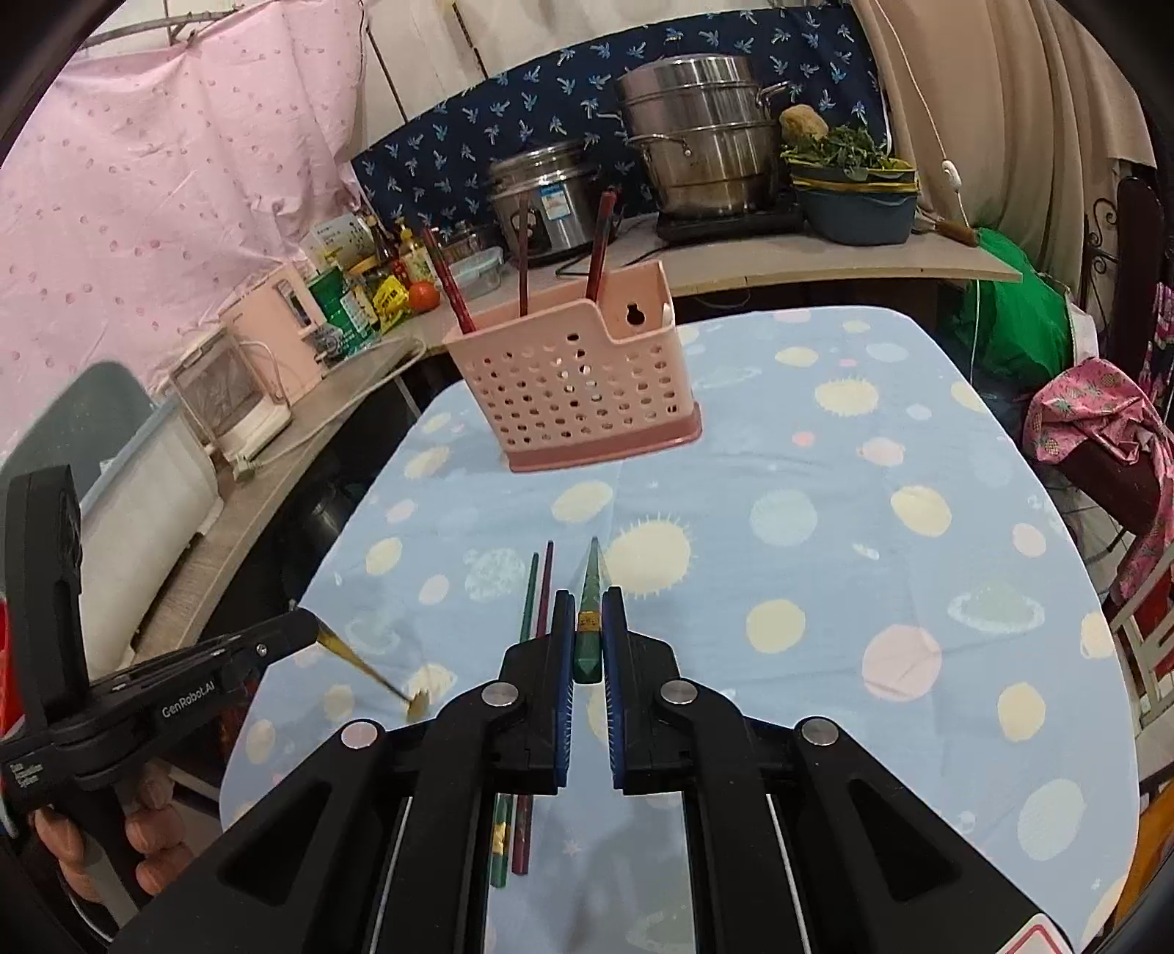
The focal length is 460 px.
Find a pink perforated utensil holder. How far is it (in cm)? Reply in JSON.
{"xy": [577, 382], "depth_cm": 35.5}
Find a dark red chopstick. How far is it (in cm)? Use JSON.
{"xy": [523, 816], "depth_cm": 19.8}
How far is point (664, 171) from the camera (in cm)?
66.0
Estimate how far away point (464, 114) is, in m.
0.850
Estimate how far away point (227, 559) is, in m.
0.386
